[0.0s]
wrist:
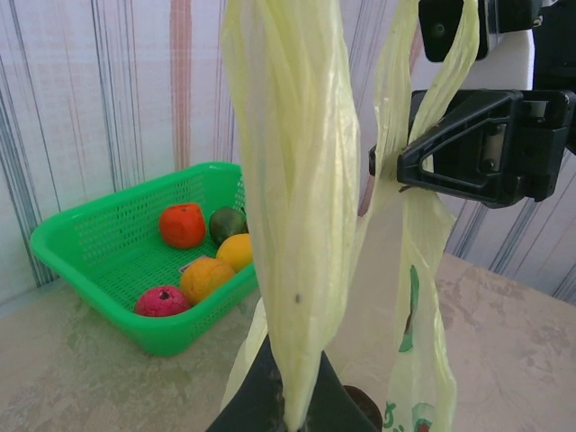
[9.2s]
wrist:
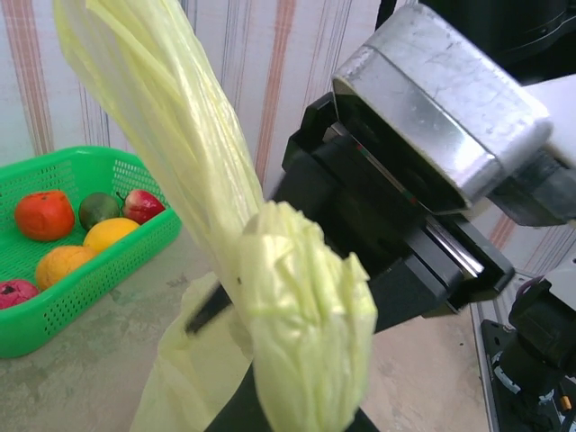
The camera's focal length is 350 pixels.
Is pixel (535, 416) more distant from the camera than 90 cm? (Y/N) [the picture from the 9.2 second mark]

N

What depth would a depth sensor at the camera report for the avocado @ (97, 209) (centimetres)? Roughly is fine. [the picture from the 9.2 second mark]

about 54 cm

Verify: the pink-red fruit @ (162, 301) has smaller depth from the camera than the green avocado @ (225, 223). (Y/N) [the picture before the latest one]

Y

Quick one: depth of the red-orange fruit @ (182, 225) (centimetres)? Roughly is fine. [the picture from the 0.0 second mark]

about 55 cm

